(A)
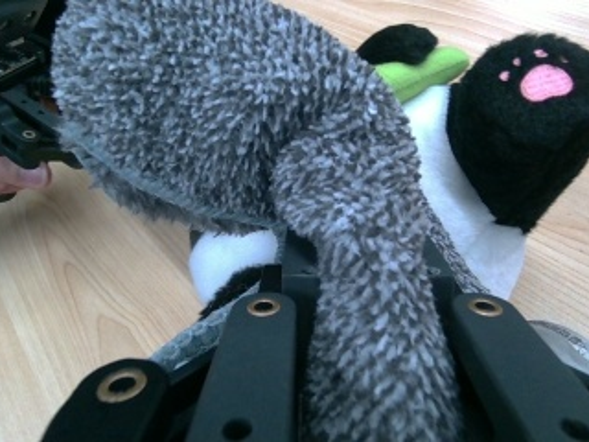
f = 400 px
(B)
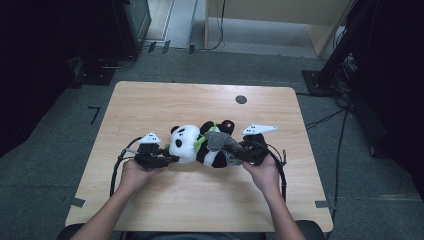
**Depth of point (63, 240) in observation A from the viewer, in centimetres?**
The camera sees point (63, 240) in observation A at a depth of 30.2 centimetres.

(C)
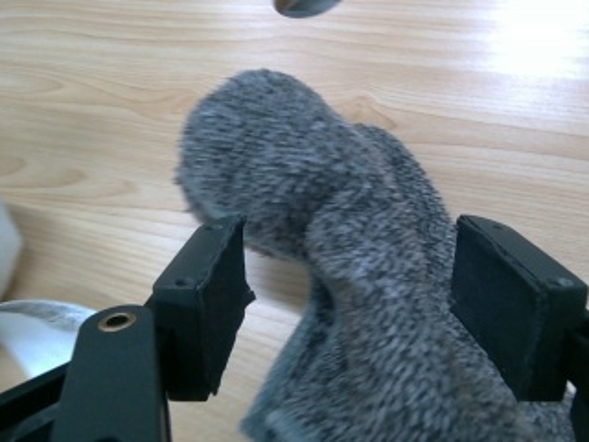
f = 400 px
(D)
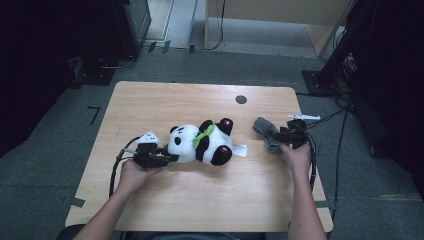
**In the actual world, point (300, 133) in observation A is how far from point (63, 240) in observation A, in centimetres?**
The actual distance between point (300, 133) in observation A and point (63, 240) in observation A is close to 27.3 centimetres.

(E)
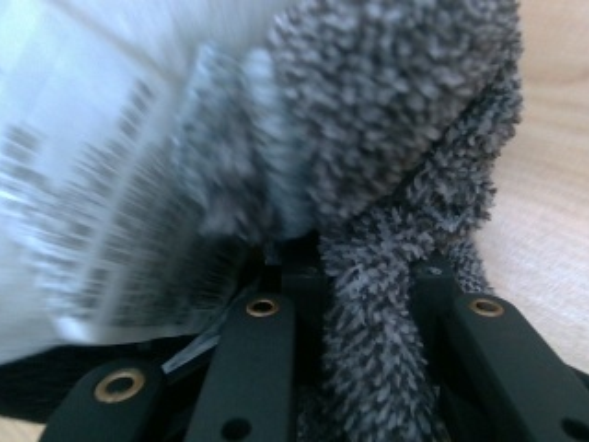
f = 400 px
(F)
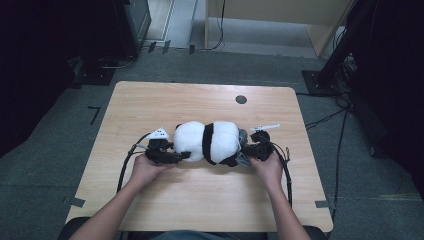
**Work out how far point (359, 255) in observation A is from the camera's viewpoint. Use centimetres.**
The range from the camera to point (359, 255) in observation A is 7.5 centimetres.

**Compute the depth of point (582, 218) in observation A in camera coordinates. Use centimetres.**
The distance between the camera and point (582, 218) in observation A comes out to 20.3 centimetres.

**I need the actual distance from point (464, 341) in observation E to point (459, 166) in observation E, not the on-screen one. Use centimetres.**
The estimated distance from point (459, 166) in observation E to point (464, 341) in observation E is 3.7 centimetres.

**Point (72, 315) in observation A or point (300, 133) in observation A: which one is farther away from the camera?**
Of point (72, 315) in observation A and point (300, 133) in observation A, the one farther from the camera is point (72, 315) in observation A.

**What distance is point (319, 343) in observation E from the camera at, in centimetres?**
Judging by eye, point (319, 343) in observation E is 7.6 centimetres from the camera.

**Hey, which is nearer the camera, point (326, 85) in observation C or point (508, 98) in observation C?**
In the comparison between point (326, 85) in observation C and point (508, 98) in observation C, the closer to the camera is point (508, 98) in observation C.

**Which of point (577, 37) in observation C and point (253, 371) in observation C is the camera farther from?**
Of point (577, 37) in observation C and point (253, 371) in observation C, the more remote from the camera is point (577, 37) in observation C.

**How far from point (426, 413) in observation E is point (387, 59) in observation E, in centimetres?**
As the crow flies, point (387, 59) in observation E to point (426, 413) in observation E is 6.2 centimetres.

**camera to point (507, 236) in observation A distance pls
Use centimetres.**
The camera sees point (507, 236) in observation A at a depth of 14.7 centimetres.

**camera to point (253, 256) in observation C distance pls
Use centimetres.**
Looking through the camera, point (253, 256) in observation C is about 18.1 centimetres away.

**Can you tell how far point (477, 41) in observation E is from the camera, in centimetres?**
The range from the camera to point (477, 41) in observation E is 6.9 centimetres.

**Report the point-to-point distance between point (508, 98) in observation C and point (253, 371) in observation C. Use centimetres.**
Going straight from point (508, 98) in observation C to point (253, 371) in observation C covers 16.9 centimetres.

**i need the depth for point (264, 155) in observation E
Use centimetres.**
From where the picture was taken, point (264, 155) in observation E is about 7.4 centimetres away.

